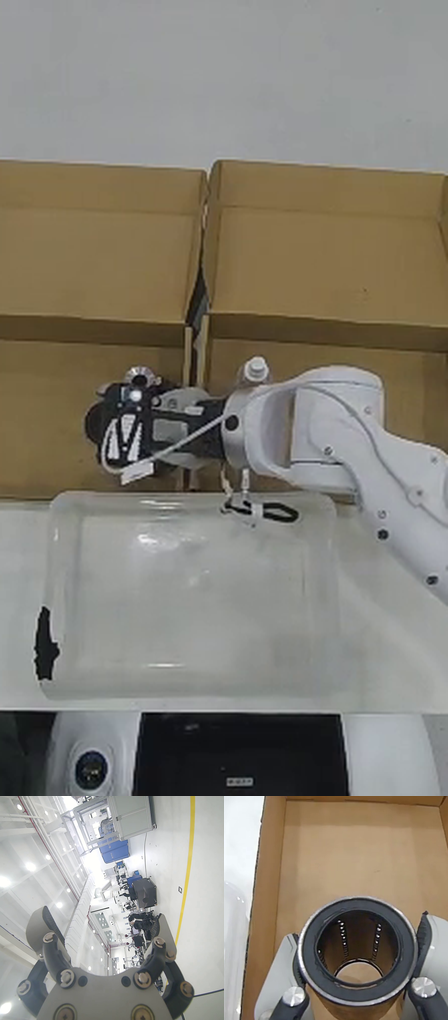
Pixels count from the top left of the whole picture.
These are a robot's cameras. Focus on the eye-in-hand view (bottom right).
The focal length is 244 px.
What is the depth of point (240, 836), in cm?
28.5
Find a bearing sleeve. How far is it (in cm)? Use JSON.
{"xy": [360, 991], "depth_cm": 9.8}
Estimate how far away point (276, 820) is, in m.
0.252
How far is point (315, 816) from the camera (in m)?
0.299
